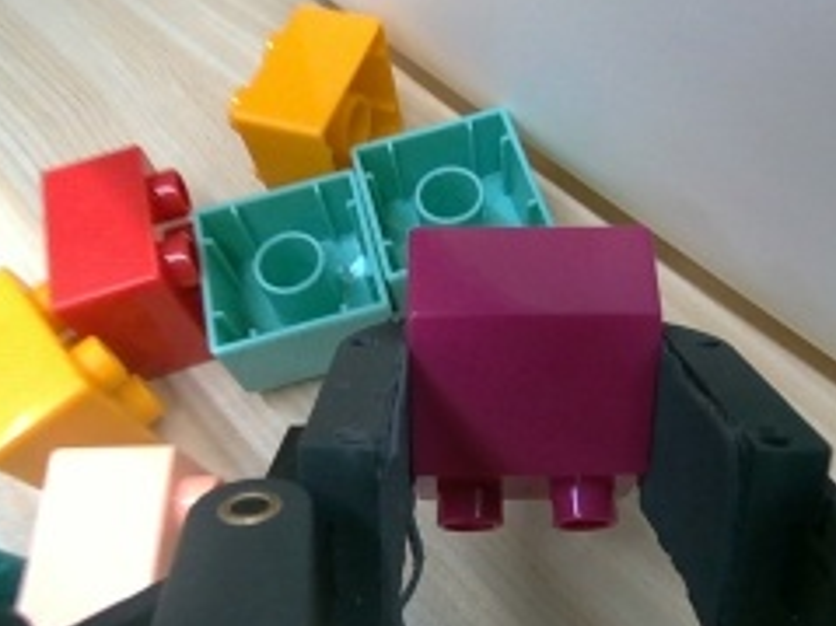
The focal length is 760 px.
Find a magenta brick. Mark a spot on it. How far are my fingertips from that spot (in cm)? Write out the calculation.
Where the fingertips would meet: pixel (520, 376), depth ≈ 11.2 cm
Magenta brick: pixel (526, 372), depth ≈ 8.2 cm
Ahead = object depth - fingertip depth = 8.2 - 11.2 = -3.0 cm
Right of the fingertips ≈ -0.2 cm
Down from the fingertips ≈ -0.2 cm
Total distance = √(ahead² + right² + down²) = √((-3.0)² + (-0.2)² + (-0.2)²) = 3.0 cm
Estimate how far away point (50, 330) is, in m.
0.12
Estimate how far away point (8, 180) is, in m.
0.18
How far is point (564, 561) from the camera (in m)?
0.13
